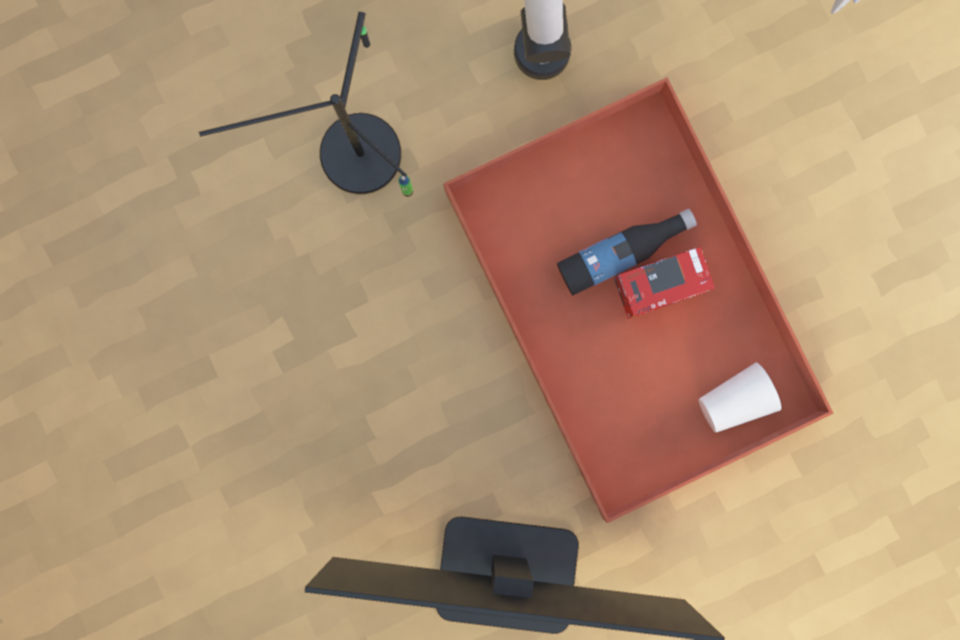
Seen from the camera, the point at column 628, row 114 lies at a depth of 2.23 m.
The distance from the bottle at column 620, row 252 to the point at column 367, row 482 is 0.56 m.
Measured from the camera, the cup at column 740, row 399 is 2.12 m away.
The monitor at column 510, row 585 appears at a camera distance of 1.90 m.
